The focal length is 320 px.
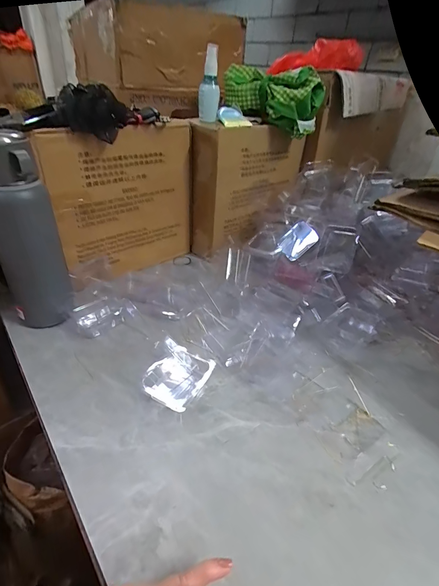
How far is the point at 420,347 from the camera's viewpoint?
1.767ft

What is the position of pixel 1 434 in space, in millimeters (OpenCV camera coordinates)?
(-500, 323, 724)

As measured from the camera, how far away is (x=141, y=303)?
0.565 m

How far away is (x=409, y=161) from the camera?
2.985ft

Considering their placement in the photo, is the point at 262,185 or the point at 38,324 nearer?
the point at 38,324

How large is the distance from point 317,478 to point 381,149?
3.032 feet

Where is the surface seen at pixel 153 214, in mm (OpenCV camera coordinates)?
(-132, -158, 637)

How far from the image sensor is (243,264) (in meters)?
0.571

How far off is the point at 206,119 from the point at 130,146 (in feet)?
0.574

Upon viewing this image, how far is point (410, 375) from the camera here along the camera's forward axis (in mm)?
476

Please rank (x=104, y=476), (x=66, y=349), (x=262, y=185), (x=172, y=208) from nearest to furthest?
(x=104, y=476)
(x=66, y=349)
(x=172, y=208)
(x=262, y=185)

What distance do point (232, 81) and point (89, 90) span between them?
321mm

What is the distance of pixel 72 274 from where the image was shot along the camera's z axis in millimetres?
544

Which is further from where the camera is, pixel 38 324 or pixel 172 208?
pixel 172 208

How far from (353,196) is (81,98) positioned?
1.762ft

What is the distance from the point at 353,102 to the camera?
0.691 metres

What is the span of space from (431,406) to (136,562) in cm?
40.1

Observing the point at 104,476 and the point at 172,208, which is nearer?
the point at 104,476

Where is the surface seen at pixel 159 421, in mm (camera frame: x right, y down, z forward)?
(-74, 157, 389)

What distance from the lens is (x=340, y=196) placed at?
0.700 m

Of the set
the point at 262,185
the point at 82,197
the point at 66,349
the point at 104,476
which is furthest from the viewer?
the point at 262,185

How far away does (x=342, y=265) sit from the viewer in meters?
0.614

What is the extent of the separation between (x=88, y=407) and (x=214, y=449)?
0.168m
